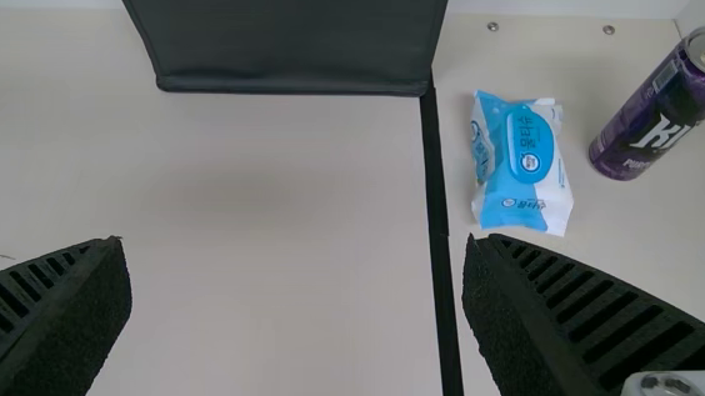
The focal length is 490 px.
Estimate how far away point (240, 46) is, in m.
0.481
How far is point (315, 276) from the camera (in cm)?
44.7
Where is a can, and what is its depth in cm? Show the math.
Location: (686, 88)
Edge pixels: (645, 82), (691, 128)
Size in the image = √((691 − 645)² + (128 − 82)²) = 65 px
Real size ≈ 5.3 cm
Distance = focal length × real size ÷ size in the image = 490 × 5.3 ÷ 65 = 40.0 cm
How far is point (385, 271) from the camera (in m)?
0.451
